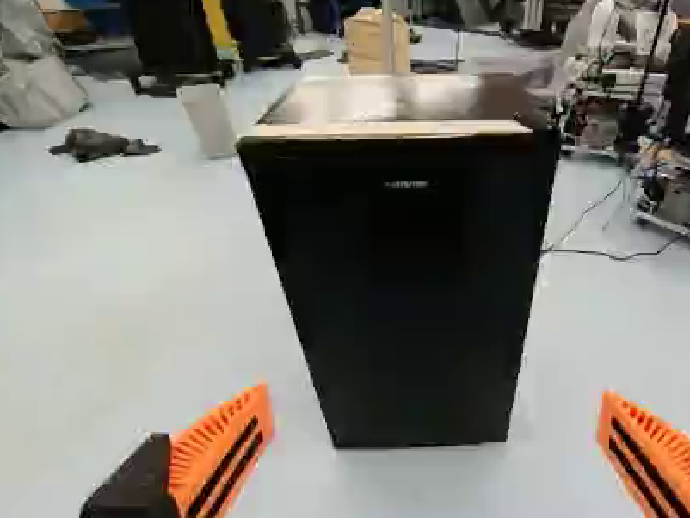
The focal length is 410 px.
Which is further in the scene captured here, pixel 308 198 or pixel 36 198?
pixel 36 198

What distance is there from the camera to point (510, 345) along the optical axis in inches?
30.68

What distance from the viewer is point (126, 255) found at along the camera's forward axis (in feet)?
6.97

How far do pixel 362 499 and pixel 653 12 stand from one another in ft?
9.32

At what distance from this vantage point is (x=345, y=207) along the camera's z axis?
664 mm

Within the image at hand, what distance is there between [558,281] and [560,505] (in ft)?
2.96

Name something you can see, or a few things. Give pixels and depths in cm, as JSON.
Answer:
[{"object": "small light label", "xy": [408, 185], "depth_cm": 62.6}]

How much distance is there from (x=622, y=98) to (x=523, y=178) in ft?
7.12

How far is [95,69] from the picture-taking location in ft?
20.04

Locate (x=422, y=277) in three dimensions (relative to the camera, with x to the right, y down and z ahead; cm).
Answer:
(13.7, 3.3, 71.7)

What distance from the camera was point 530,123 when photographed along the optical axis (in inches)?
24.02

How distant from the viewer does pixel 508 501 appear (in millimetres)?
864

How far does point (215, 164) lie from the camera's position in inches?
117.99

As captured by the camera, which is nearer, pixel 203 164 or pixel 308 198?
pixel 308 198

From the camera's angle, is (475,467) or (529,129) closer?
(529,129)

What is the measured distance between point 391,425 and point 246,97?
4.01 meters

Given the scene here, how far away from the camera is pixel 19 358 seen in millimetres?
1618

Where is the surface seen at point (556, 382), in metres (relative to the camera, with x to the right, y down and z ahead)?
(0.633, 0.372, 1.110)
